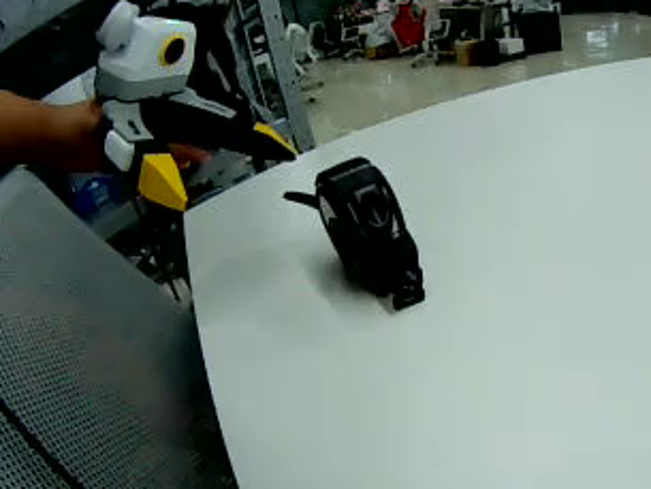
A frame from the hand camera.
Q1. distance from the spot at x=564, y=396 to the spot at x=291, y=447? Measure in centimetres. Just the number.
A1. 15.2

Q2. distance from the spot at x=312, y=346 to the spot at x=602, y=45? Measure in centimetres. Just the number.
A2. 459.2

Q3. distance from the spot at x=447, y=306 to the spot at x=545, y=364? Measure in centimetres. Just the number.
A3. 8.3

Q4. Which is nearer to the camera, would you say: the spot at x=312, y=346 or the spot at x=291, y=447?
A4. spot at x=291, y=447

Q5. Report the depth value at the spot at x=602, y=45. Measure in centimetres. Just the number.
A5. 350.6

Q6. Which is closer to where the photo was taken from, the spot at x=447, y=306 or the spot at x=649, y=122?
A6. spot at x=447, y=306

